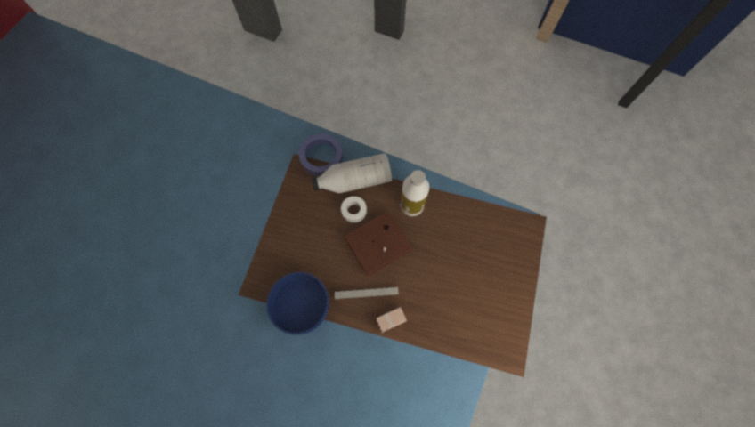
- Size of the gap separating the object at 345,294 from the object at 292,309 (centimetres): 1.3
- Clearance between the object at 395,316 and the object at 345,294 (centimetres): 3.0
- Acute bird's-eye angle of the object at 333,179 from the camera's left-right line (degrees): 14
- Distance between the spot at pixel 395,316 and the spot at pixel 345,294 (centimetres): 11.9
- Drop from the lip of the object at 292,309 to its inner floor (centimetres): 3.1
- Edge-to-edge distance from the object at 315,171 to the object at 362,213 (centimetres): 8.3
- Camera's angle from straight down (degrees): 20
